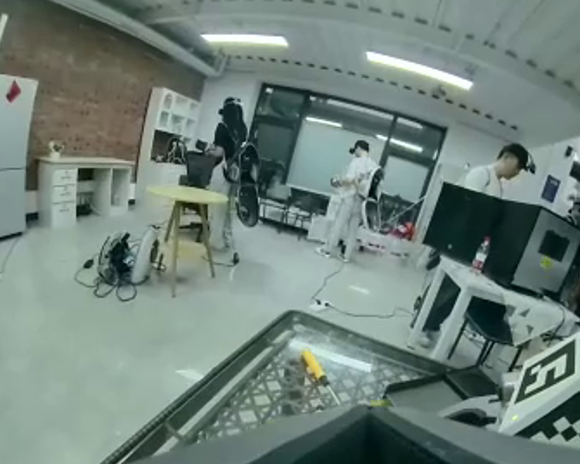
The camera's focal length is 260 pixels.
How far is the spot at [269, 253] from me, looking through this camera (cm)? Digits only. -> 325.8
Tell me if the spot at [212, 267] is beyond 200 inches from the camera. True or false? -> False
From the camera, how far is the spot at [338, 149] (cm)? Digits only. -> 471.2
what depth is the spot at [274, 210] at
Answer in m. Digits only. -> 4.868
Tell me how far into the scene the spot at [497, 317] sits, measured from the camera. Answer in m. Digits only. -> 1.352
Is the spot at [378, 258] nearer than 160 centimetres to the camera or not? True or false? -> False
